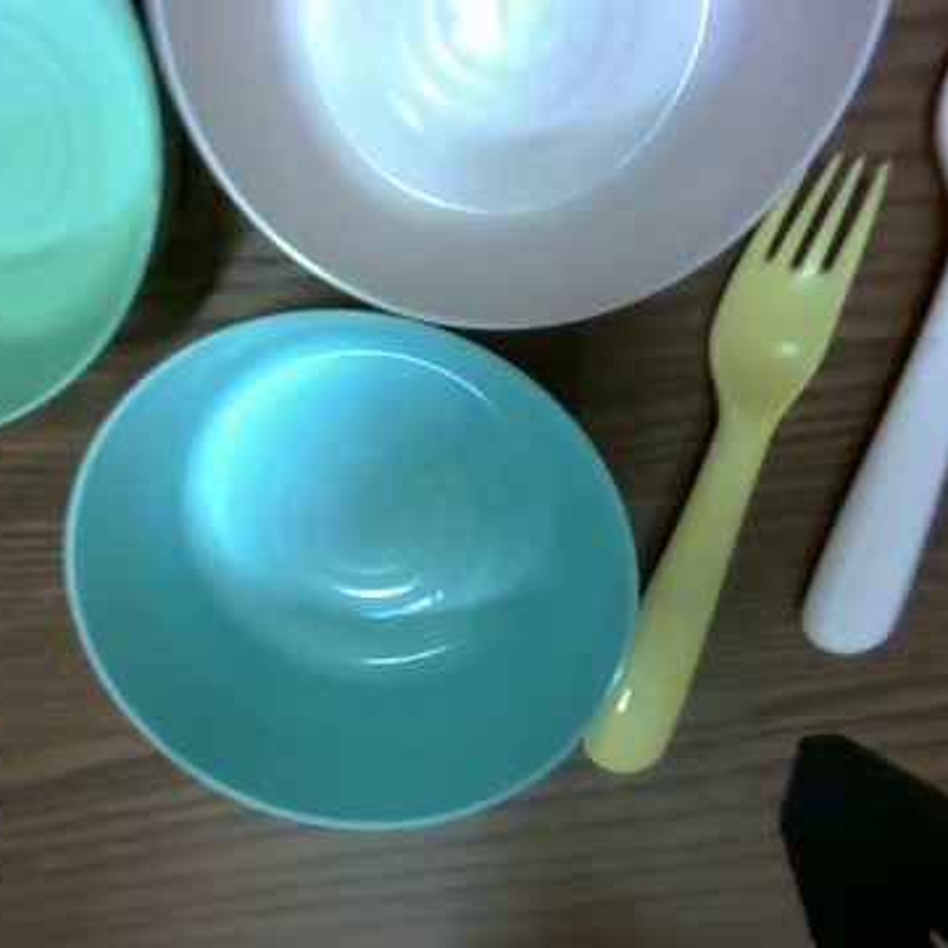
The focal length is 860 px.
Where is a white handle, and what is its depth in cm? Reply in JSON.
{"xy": [865, 575], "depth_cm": 20.5}
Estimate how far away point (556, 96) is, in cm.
18.4
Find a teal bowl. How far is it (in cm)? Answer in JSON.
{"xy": [356, 580], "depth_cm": 22.8}
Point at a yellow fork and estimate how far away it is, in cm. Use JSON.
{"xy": [783, 301], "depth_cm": 18.7}
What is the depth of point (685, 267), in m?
0.167
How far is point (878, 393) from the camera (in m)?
0.198
